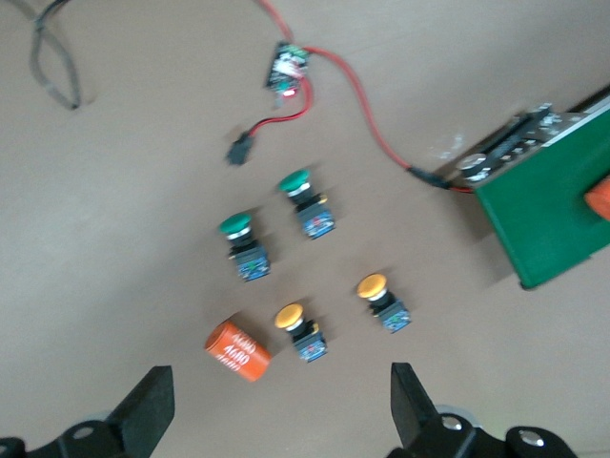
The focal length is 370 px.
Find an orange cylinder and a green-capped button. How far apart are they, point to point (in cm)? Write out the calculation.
Orange cylinder: pixel (230, 343), depth ≈ 47.6 cm
Green-capped button: pixel (295, 180), depth ≈ 42.1 cm
Difference across the image ≈ 22.0 cm
Depth difference = 47.6 − 42.1 = 5.5 cm
Distance = √(difference across the image² + depth difference²) = √(22.0² + 5.5²) = 22.7 cm
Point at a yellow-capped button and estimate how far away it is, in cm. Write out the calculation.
Location: (291, 314)
Opposite edges: (277, 327), (299, 305)
Size in the image = √((299 − 277)² + (327 − 305)²) = 31 px
True size ≈ 4.1 cm
Distance from the camera = focal length × true size / size in the image = 370 × 4.1 / 31 = 48.9 cm
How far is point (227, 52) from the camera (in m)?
0.399
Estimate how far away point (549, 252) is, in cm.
41.9
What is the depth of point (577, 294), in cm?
52.1
